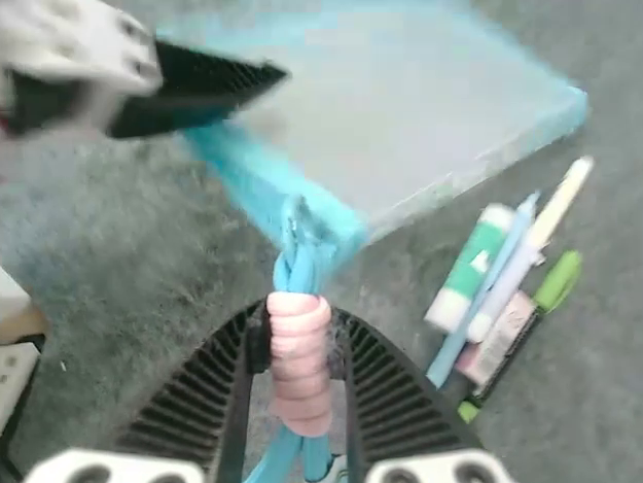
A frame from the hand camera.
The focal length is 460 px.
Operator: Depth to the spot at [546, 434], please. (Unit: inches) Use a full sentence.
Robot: The spot at [546, 434] is at a depth of 11.3 inches.
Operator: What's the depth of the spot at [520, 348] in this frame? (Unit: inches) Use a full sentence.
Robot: From where the picture was taken, the spot at [520, 348] is about 11.1 inches away.
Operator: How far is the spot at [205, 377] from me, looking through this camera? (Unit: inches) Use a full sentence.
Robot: The camera's distance to the spot at [205, 377] comes out to 3.9 inches.
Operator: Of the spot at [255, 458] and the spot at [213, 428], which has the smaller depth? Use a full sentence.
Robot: In the depth comparison of the spot at [255, 458] and the spot at [213, 428], the closer one is the spot at [213, 428].
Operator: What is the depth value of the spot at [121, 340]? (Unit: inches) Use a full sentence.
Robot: In this image, the depth of the spot at [121, 340] is roughly 10.6 inches.
